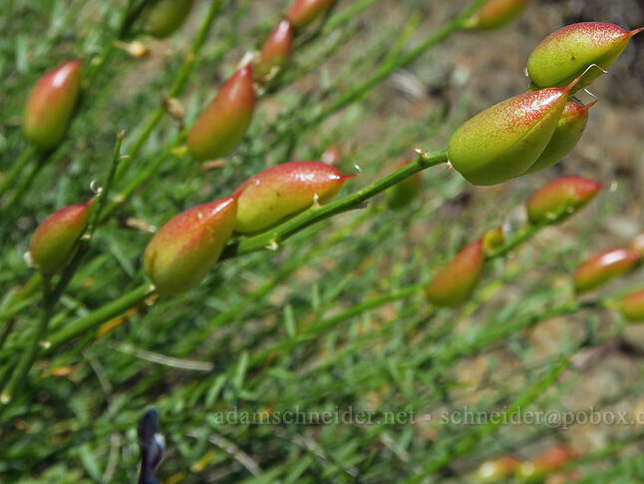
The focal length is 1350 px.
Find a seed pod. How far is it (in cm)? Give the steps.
Position in the image: (506, 137)
Edge pixels: (457, 170), (569, 92)
Apparent size = √((569 - 457)² + (170 - 92)²) = 136 px
Real size ≈ 2.2 cm
Distance = focal length · real size / apparent size = 1350 · 2.2 / 136 = 21.8 cm
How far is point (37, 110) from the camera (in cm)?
27.4
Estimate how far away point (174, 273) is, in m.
0.232
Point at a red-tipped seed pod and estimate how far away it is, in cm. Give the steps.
Position in the image: (284, 193)
Edge pixels: (236, 213), (354, 175)
Apparent size = √((354 - 236)² + (213 - 175)²) = 124 px
Real size ≈ 2.1 cm
Distance = focal length · real size / apparent size = 1350 · 2.1 / 124 = 22.9 cm
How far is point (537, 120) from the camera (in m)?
0.210
